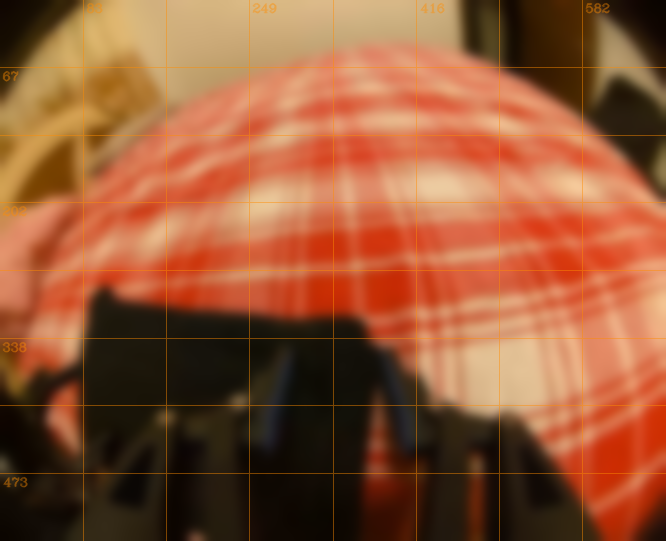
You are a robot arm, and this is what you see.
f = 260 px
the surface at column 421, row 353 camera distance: 120 millimetres
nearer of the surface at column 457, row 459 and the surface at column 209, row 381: The surface at column 457, row 459
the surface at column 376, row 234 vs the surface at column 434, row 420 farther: The surface at column 376, row 234
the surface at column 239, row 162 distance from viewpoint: 310 millimetres
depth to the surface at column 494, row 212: 163 millimetres
